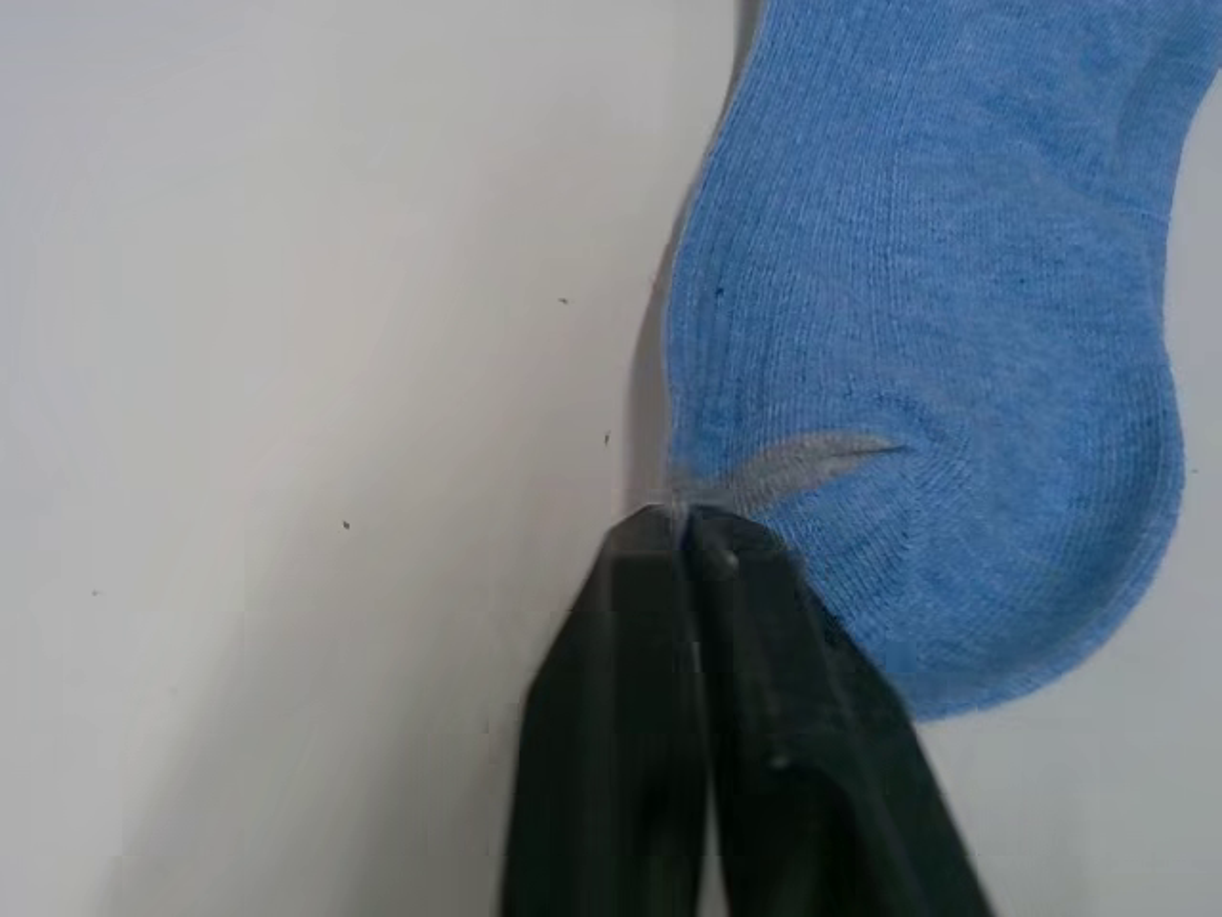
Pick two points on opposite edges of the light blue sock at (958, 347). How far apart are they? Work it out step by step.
Actual span ~ 8.4 cm
Opposite edges: (667, 321), (1167, 366)
Apparent span = sqrt((1167 - 667)**2 + (366 - 321)**2) = 502 px
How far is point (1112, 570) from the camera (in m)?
0.11
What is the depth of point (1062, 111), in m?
0.14
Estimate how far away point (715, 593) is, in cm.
7.3
